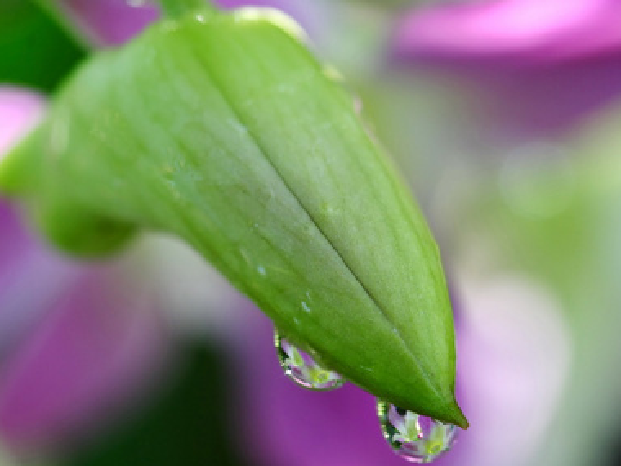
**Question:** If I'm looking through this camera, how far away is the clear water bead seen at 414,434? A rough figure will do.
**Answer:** The z-distance from the camera to the clear water bead seen at 414,434 is 4 inches.

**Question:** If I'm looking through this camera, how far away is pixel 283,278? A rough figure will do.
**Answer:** The z-distance from the camera to pixel 283,278 is 4 inches.

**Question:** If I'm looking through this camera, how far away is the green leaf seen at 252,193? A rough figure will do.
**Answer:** The z-distance from the camera to the green leaf seen at 252,193 is 4 inches.

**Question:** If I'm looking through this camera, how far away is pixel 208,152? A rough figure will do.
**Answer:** The z-distance from the camera to pixel 208,152 is 4 inches.

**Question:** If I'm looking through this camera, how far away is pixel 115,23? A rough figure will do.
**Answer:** The z-distance from the camera to pixel 115,23 is 6 inches.

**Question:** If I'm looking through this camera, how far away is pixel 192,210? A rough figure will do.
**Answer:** The z-distance from the camera to pixel 192,210 is 4 inches.

